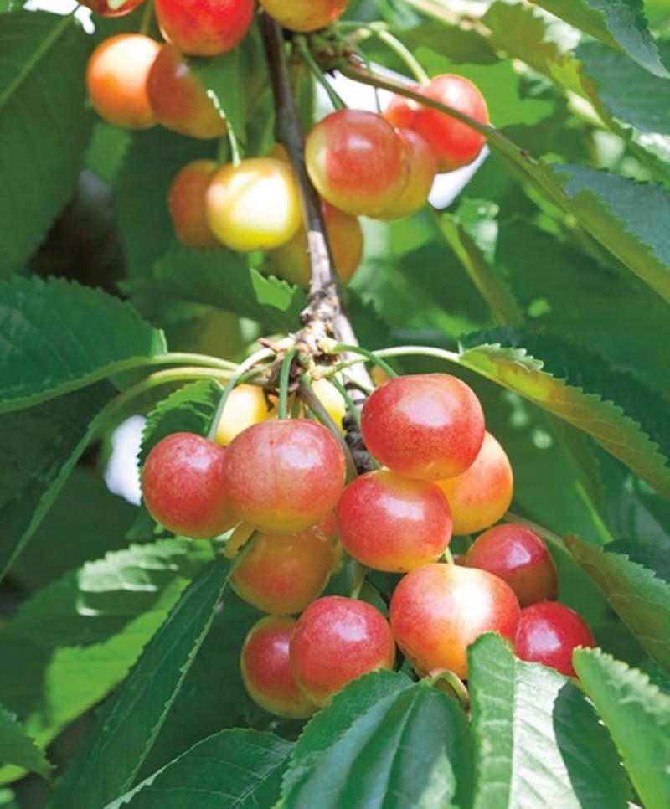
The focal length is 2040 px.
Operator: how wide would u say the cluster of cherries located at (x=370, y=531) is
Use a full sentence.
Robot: A grasp on the cluster of cherries located at (x=370, y=531) requires a jaw opening of about 3.6 inches.
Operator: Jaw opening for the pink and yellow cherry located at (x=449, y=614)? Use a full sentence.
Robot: The width across the pink and yellow cherry located at (x=449, y=614) works out to 0.9 inches.
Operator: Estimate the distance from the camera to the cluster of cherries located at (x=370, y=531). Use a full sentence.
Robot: Relative to the camera, the cluster of cherries located at (x=370, y=531) sits at a depth of 15.6 inches.
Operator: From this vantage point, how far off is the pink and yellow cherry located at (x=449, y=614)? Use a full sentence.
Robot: In this image, the depth of the pink and yellow cherry located at (x=449, y=614) is roughly 15.1 inches.
